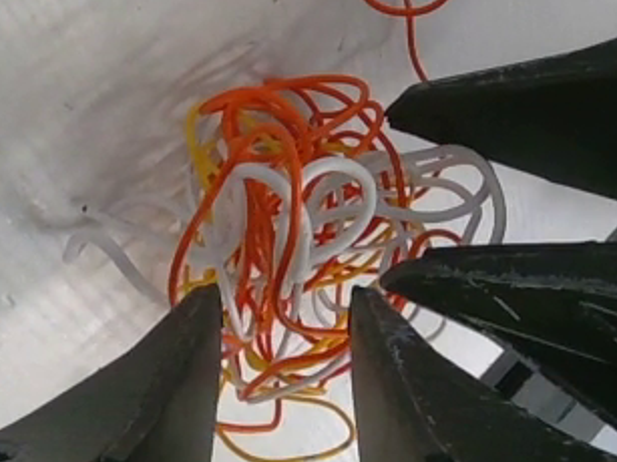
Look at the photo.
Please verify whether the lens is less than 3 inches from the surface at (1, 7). nope
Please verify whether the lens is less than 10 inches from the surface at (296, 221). yep
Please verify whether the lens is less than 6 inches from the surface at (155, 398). yep
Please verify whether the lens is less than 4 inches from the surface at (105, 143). nope
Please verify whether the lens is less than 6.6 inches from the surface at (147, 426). yep
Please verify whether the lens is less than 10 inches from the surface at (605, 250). yep
